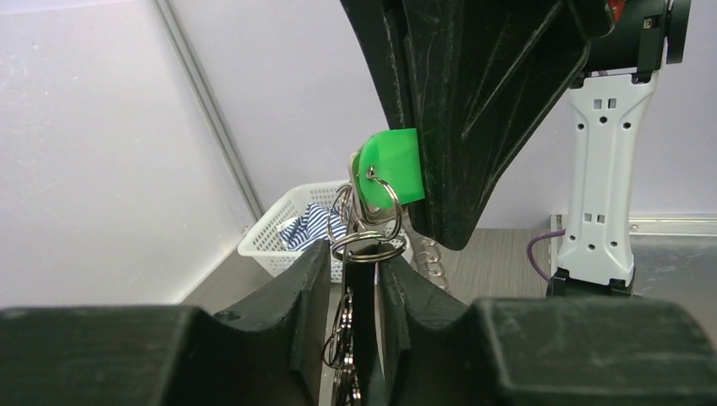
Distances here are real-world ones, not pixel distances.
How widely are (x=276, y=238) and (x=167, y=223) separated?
0.796 ft

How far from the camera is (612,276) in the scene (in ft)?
1.135

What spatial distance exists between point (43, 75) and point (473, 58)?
76.1 cm

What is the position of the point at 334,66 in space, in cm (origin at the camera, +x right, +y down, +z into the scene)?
(-4.7, -27.4, 72.0)

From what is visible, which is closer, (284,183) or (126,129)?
(126,129)

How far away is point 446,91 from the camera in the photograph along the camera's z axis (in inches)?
3.88

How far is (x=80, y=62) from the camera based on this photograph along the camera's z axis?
642 mm

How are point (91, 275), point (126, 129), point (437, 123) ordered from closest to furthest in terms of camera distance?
point (437, 123)
point (91, 275)
point (126, 129)

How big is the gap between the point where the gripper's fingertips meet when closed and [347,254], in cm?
3.0

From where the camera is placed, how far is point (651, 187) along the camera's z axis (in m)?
0.606

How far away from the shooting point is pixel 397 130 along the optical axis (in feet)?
0.354

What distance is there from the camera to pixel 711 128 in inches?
21.10

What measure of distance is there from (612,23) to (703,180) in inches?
25.78

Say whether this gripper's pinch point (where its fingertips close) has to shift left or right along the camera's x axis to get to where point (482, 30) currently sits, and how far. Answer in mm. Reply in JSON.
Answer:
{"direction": "right", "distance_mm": 38}

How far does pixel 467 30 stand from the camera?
0.324 feet

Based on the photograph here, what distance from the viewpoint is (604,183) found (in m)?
0.330

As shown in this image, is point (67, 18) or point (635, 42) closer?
point (635, 42)

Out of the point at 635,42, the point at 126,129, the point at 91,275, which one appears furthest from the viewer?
the point at 126,129

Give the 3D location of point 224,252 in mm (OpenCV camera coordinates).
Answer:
(-336, 118, 915)

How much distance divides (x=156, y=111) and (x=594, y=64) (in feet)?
2.573

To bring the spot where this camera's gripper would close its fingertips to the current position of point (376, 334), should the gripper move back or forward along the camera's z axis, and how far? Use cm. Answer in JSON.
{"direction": "back", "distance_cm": 3.0}

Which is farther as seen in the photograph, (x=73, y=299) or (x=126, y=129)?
(x=126, y=129)

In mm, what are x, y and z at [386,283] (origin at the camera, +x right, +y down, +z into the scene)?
(8, 21, 100)

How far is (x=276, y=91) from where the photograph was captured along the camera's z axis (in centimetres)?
80.0

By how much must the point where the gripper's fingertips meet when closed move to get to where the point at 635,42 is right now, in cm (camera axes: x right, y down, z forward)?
(22.5, -14.8, 14.0)

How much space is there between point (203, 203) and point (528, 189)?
71.9 cm

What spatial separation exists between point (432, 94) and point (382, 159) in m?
0.023
